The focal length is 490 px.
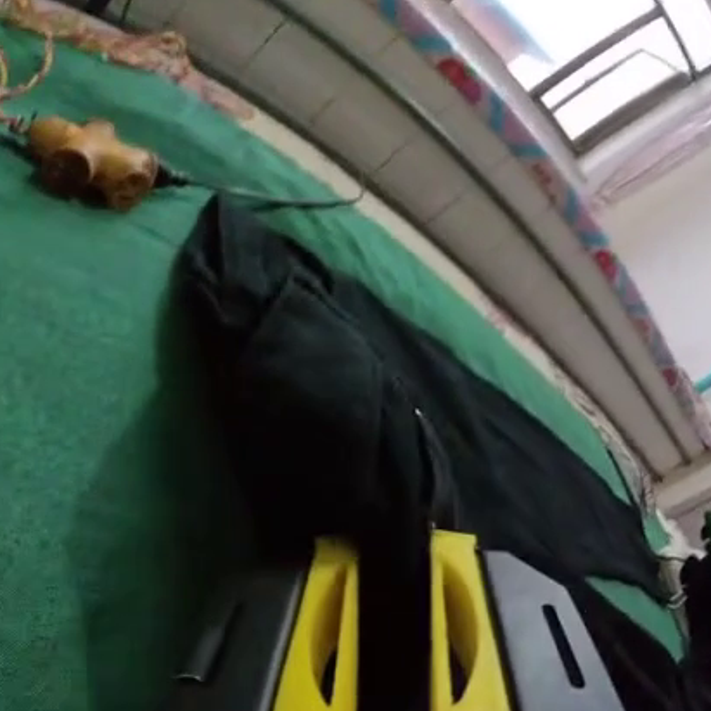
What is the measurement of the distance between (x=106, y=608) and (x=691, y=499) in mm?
3012

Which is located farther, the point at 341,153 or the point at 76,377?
the point at 341,153

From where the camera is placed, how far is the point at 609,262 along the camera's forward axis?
1.594 metres

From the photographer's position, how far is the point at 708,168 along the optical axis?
127.14 inches

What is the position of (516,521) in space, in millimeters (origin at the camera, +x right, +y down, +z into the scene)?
(159, 155, 442)

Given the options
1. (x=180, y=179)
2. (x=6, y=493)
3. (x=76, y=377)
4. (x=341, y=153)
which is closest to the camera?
(x=6, y=493)

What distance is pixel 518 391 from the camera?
767 millimetres

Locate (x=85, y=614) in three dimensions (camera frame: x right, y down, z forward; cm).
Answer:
(-10.9, 9.1, 15.6)

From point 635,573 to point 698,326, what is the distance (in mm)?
2836

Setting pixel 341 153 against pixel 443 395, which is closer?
pixel 443 395

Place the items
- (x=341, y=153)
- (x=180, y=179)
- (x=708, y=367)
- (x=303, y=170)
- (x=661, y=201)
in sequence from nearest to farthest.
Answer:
1. (x=180, y=179)
2. (x=303, y=170)
3. (x=341, y=153)
4. (x=708, y=367)
5. (x=661, y=201)

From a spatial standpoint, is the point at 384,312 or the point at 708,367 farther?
the point at 708,367

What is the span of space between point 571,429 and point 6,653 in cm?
95.1

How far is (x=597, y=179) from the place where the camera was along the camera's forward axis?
3438 millimetres

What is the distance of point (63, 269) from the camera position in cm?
27.9

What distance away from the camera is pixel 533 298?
5.586ft

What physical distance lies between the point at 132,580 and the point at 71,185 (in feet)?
0.946

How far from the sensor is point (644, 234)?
133.88 inches

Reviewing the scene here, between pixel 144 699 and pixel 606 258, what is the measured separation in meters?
1.785

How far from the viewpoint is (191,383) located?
28.8 cm

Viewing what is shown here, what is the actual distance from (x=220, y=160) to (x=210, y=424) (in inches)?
14.03

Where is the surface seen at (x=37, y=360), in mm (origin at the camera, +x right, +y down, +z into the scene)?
(-158, -9, 223)

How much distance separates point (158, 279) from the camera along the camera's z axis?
33.5 centimetres
